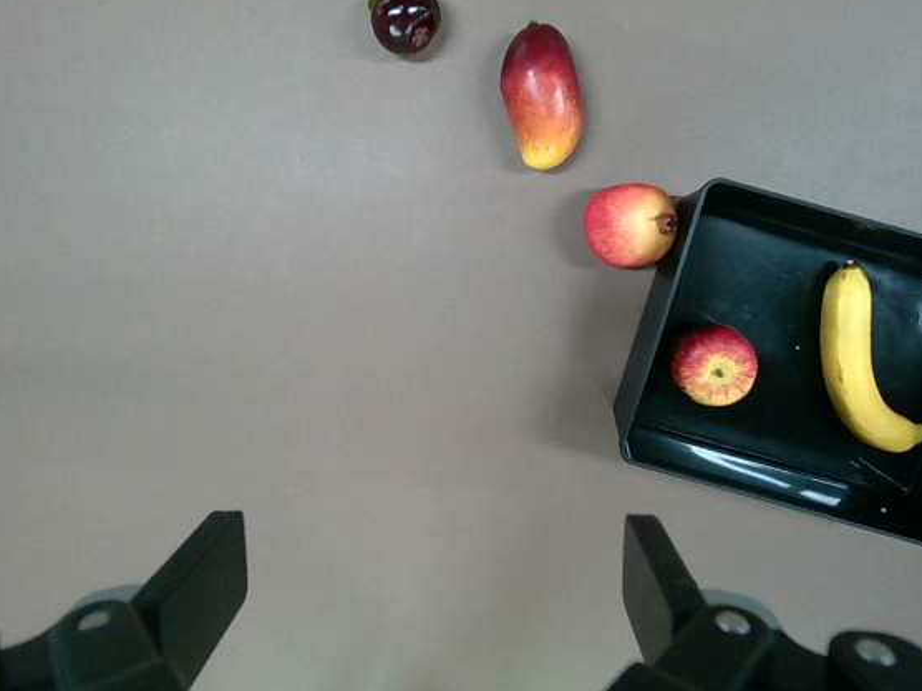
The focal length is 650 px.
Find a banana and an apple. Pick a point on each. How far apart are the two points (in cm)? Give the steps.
Banana: at (854, 393), depth ≈ 58.1 cm
Apple: at (629, 219), depth ≈ 53.3 cm
Offset across the image ≈ 26.5 cm
Depth offset = 58.1 - 53.3 = 4.8 cm
Straight-line distance = sqrt(offset across the image^2 + depth offset^2) = sqrt(26.5^2 + 4.8^2) = 26.9 cm
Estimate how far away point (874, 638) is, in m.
0.097
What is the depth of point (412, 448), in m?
0.648
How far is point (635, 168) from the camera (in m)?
0.597
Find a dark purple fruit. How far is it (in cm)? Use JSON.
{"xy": [405, 9], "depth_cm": 54.2}
